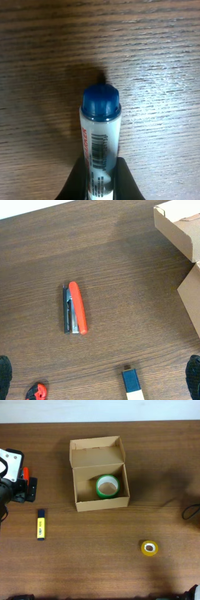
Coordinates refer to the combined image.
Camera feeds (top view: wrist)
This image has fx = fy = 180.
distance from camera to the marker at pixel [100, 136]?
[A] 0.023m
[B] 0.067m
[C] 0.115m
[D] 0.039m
[B]
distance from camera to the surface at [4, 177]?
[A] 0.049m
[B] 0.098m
[B]
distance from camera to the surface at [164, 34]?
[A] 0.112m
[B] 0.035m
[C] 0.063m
[C]
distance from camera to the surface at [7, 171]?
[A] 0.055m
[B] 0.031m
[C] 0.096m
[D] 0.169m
[C]
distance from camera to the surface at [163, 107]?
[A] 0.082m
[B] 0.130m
[A]
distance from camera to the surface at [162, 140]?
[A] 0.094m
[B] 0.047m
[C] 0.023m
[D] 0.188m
[A]
